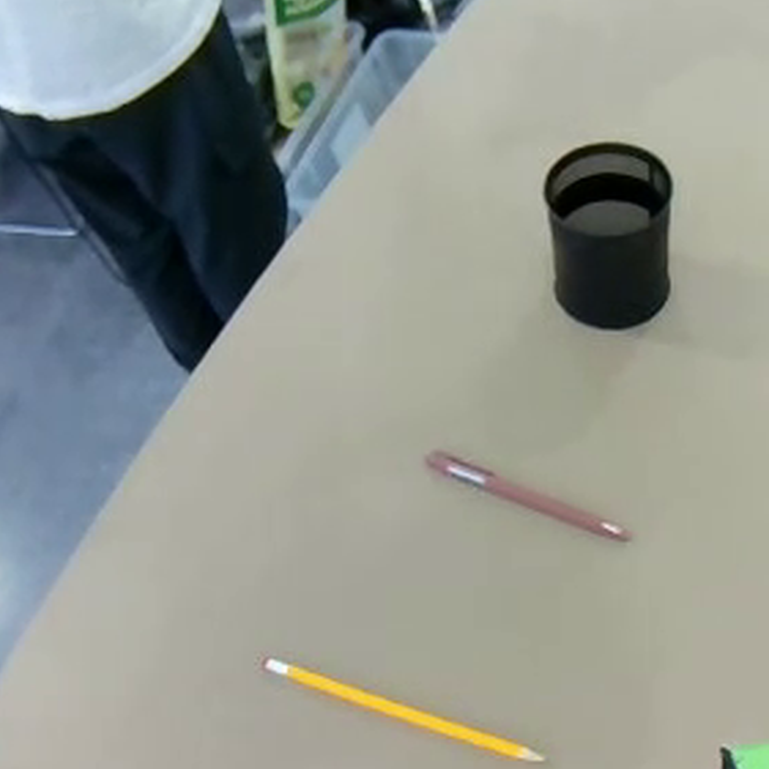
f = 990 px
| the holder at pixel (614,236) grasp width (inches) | 3.0 |
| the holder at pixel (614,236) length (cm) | 12.7 |
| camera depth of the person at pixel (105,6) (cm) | 95.1 |
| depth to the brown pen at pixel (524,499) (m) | 0.628 |
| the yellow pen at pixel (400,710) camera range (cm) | 58.1 |
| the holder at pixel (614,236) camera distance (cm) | 58.5 |
